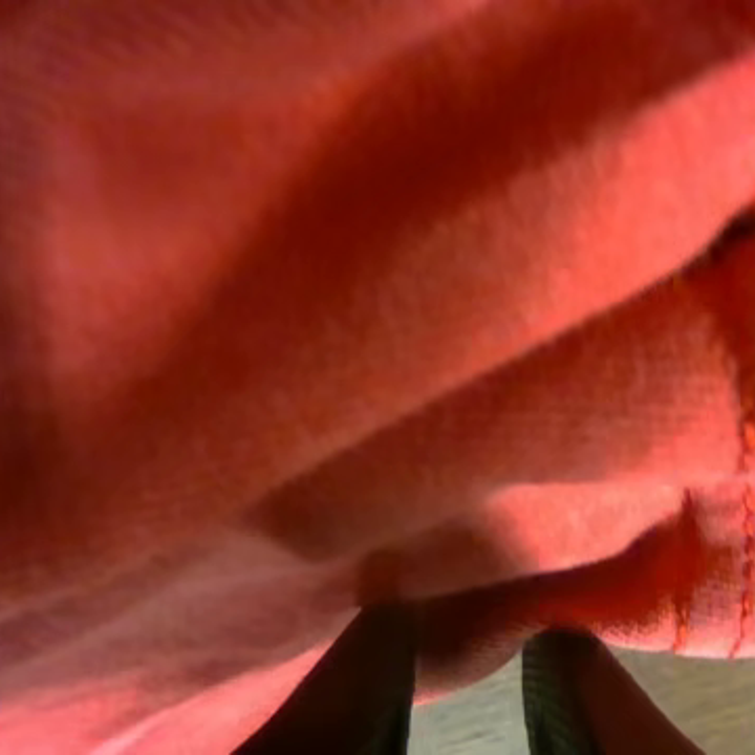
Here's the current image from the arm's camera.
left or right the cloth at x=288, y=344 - left
